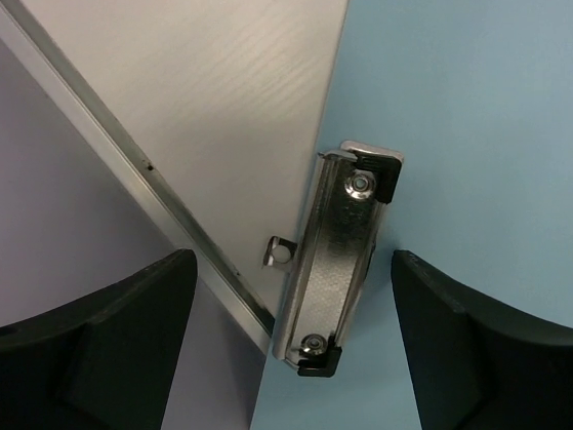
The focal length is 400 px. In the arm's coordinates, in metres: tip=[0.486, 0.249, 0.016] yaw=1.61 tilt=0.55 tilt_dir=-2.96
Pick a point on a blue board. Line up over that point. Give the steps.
Blue board: at (488, 74)
Going straight down, the gripper lands at: (292, 259)
Offset right in the picture ≈ 0.063 m
Offset up in the picture ≈ 0.065 m
Picture right, in the arm's axes = (cos(yaw), sin(yaw)) = (cos(1.61), sin(1.61)) = (-0.039, 0.999)
Picture up, in the arm's axes = (-sin(yaw), cos(yaw)) = (-0.999, -0.039)
Move = offset right × picture right + offset up × picture up = 0.063 × (-0.039, 0.999) + 0.065 × (-0.999, -0.039) = (-0.067, 0.060) m
Target = tip + move = (0.486, 0.249) + (-0.067, 0.060) = (0.419, 0.309) m
Length of the move = √((-0.067)² + 0.060²) = 0.090 m
Lined up before moving (within 0.02 m)? 0.090 ≥ 0.02, so no
